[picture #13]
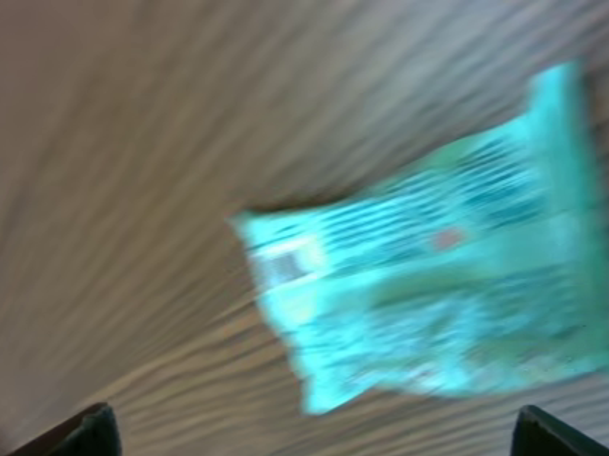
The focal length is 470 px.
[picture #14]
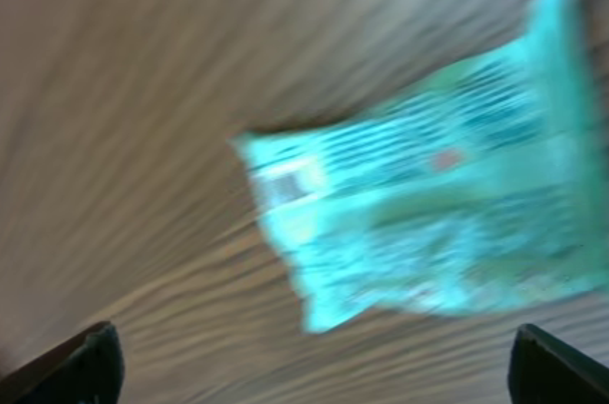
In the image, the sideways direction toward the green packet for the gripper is right.
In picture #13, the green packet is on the right.
